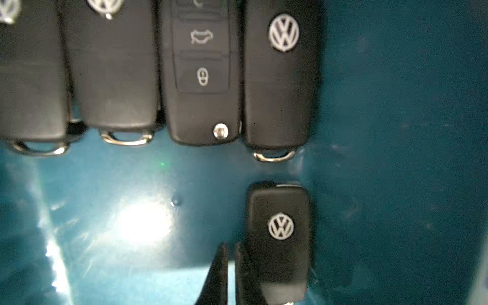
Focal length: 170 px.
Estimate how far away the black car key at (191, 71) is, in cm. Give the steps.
Physical span ≈ 2.7 cm
Endpoints: (163, 73), (241, 70)
Span in pixels = sqrt((241 - 163)^2 + (73 - 70)^2) = 78 px
Depth = focal length * physical span / span in pixels = 170 * 2.7 / 78 = 5.9 cm
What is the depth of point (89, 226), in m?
0.09
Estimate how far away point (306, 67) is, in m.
0.06
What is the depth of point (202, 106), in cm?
5.9
